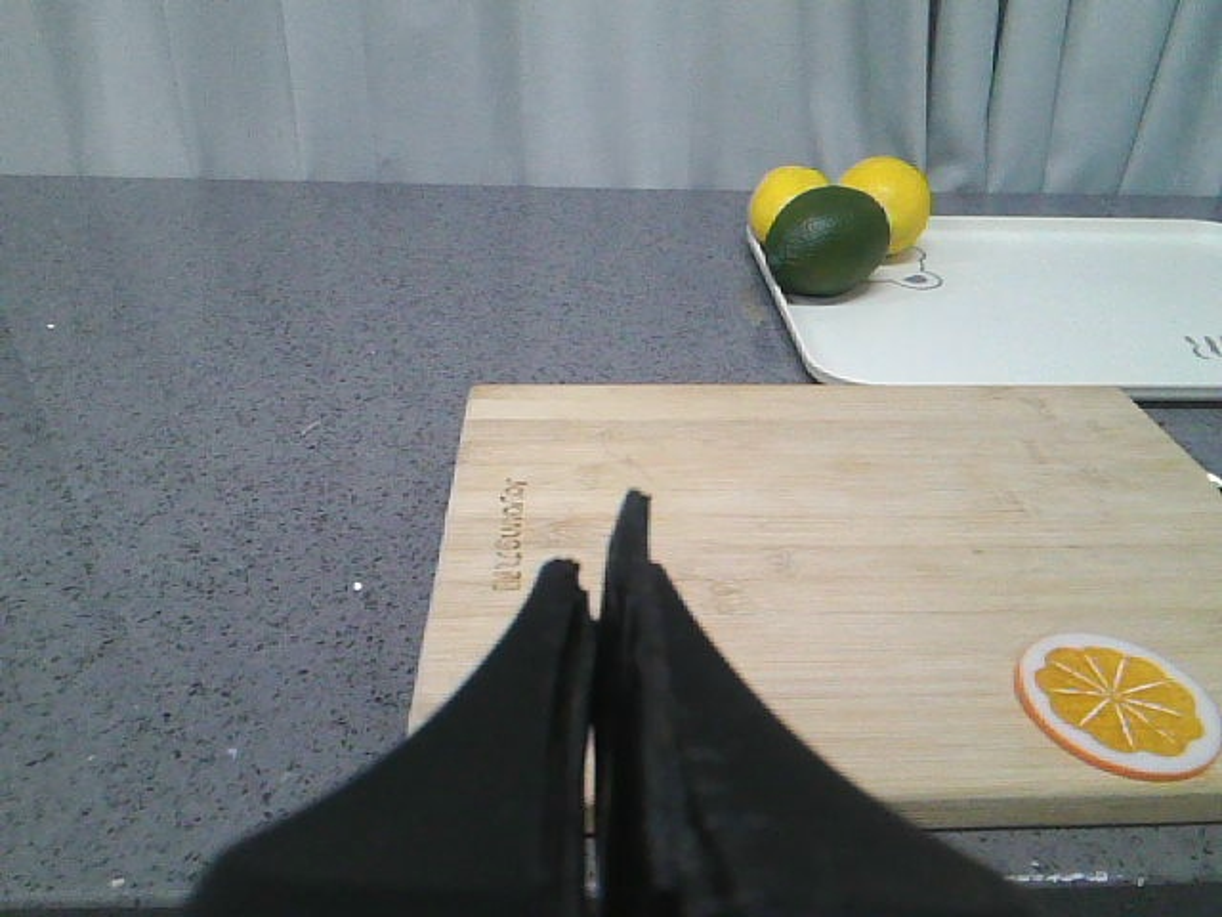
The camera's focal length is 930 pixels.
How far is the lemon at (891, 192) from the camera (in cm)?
63.7
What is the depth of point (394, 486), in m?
0.415
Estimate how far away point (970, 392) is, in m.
0.468
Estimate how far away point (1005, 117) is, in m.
0.782
